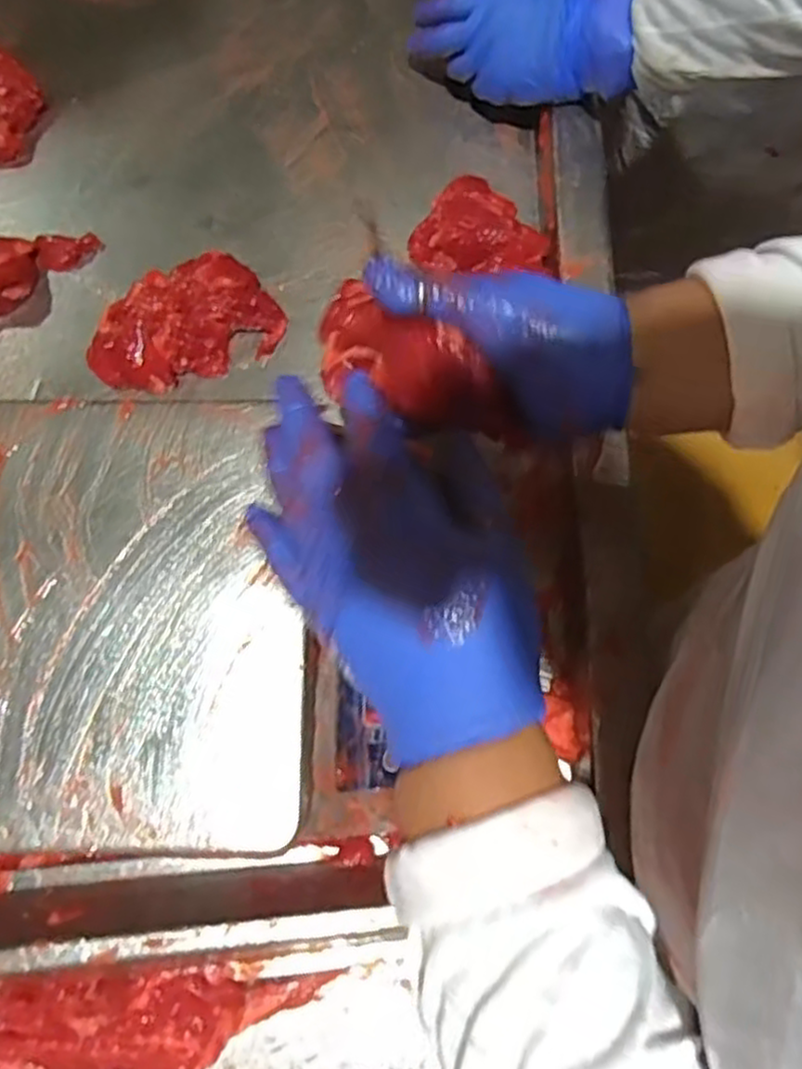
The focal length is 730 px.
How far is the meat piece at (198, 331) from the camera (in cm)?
53.5
